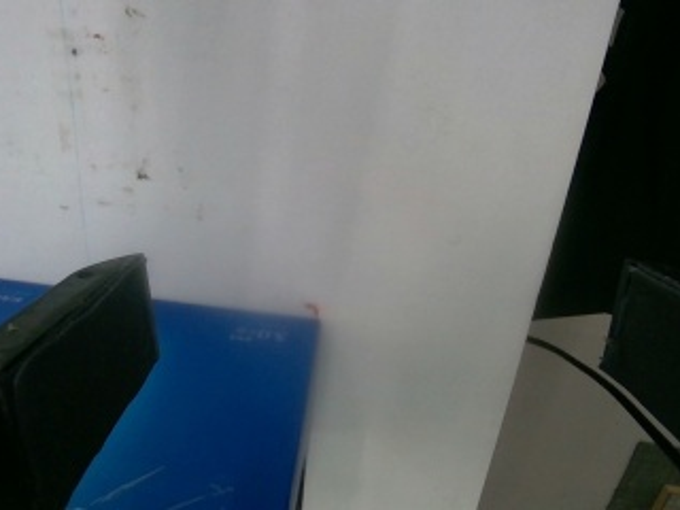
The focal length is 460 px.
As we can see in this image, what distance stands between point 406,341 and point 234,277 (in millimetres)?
123

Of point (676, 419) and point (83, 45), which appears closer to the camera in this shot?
point (676, 419)

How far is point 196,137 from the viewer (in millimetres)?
272

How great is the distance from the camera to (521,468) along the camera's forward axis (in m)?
1.206

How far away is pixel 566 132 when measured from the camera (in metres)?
0.265

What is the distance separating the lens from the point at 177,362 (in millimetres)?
252

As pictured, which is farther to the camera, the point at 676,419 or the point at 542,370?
the point at 542,370

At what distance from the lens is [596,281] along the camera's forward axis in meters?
0.416

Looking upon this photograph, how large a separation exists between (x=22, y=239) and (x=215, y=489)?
221mm

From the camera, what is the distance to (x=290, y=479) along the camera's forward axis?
0.194 metres

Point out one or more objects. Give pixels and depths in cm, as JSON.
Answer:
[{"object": "blue box", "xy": [202, 415], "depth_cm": 22.0}]

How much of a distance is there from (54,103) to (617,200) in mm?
421

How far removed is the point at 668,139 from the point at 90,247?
1.445 ft

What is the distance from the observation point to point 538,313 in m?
0.452

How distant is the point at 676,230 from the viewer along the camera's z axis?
0.379 meters

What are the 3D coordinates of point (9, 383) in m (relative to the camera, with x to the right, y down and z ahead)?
(-0.040, 0.015, 0.054)

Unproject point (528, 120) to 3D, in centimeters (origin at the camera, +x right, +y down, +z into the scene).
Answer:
(10.7, -7.7, 26.3)

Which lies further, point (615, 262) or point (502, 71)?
point (615, 262)
